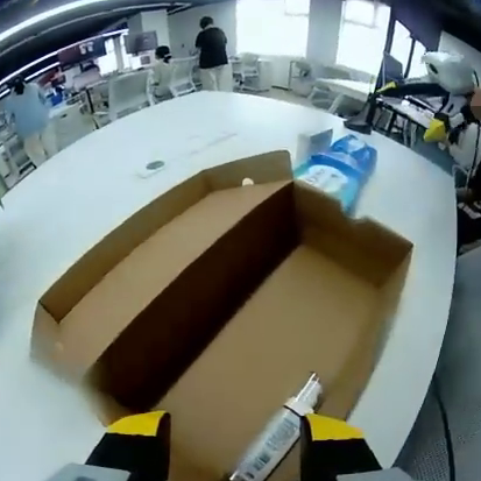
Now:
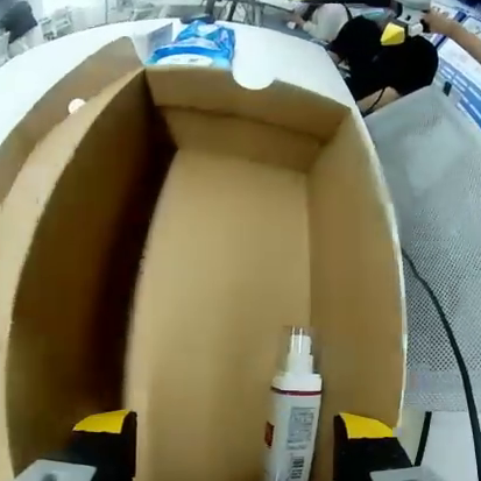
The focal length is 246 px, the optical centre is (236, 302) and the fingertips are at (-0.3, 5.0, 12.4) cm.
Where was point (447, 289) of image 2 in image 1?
[463, 428]
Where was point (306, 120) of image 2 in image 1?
[382, 250]
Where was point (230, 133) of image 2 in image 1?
[335, 243]
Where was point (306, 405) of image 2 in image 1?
[294, 422]
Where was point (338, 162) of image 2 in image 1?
[392, 286]
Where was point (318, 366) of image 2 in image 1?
[318, 407]
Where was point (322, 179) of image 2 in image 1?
[381, 296]
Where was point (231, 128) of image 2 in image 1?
[336, 240]
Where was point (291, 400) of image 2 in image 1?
[287, 413]
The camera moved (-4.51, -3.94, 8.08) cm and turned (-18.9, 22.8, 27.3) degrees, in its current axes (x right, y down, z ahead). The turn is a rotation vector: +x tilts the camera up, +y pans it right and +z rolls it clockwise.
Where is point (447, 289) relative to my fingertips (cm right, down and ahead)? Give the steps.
Match in image 1: (463, 428)
Lens distortion: too large to triangulate
Depth ≈ 19.3 cm
Right of the camera ≈ 22.9 cm
Down from the camera ≈ -1.4 cm
Offset = (right, down, depth) − fingertips = (22.9, -1.4, 19.3) − (-0.3, 5.0, 12.4) = (23.2, -6.4, 6.9) cm
Between the fingers? no
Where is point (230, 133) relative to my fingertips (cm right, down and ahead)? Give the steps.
Match in image 1: (335, 243)
Lens distortion: too large to triangulate
Depth ≈ 16.4 cm
Right of the camera ≈ -0.5 cm
Down from the camera ≈ -13.6 cm
Offset = (right, down, depth) − fingertips = (-0.5, -13.6, 16.4) − (-0.3, 5.0, 12.4) = (-0.2, -18.6, 4.0) cm
Between the fingers? no
